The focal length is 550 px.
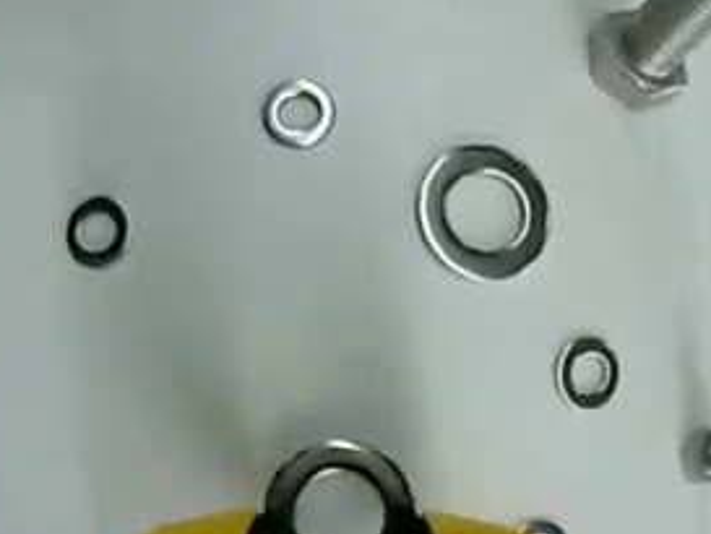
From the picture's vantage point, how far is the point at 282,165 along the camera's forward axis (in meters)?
0.140

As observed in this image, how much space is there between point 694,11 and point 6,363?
0.203m

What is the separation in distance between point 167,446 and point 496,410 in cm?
8.2

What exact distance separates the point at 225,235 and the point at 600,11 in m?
0.137

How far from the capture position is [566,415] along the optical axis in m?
0.132

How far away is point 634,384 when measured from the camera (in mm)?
134

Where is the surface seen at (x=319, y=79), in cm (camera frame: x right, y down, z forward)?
(-0.9, -5.1, 14.5)

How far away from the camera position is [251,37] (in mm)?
146

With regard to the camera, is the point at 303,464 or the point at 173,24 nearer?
the point at 303,464

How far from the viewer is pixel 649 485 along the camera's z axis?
5.10 inches

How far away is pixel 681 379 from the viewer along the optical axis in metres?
0.135

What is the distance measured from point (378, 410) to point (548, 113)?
9.3 centimetres

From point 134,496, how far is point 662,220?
163 millimetres

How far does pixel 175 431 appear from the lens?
12.7cm

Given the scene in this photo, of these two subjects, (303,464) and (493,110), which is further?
(493,110)

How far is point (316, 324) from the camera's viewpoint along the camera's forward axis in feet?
0.437

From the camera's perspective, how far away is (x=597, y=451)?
0.429 feet

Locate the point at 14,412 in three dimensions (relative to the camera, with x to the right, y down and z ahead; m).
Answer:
(-0.091, 0.039, 0.125)

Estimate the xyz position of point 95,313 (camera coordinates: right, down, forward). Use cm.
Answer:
(-6.7, 1.2, 13.1)
